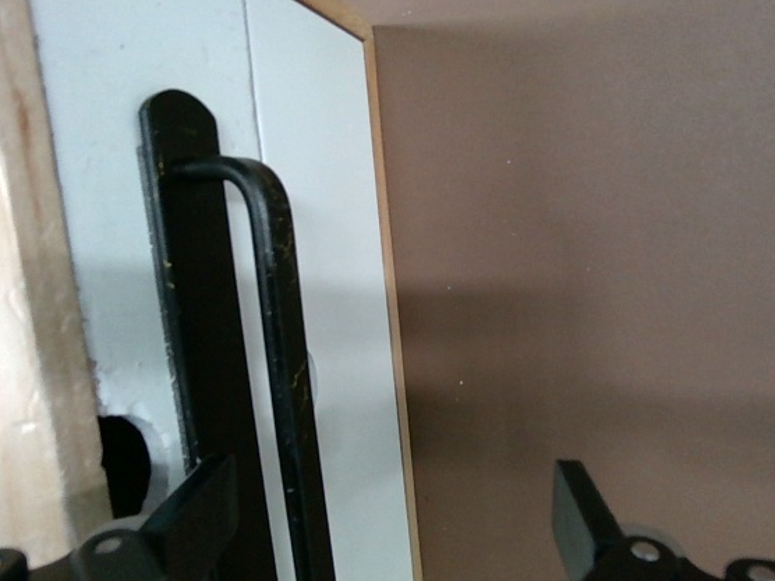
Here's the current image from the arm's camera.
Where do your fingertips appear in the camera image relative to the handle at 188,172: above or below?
below
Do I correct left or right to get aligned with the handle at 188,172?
left
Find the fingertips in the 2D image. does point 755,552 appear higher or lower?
lower
